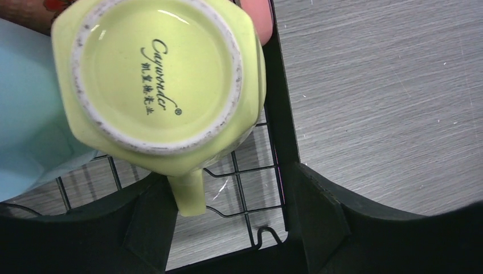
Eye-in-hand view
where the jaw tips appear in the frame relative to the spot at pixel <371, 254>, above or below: above
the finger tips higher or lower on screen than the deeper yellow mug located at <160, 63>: lower
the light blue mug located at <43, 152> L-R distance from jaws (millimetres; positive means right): -74
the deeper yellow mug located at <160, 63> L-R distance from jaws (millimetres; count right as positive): -22
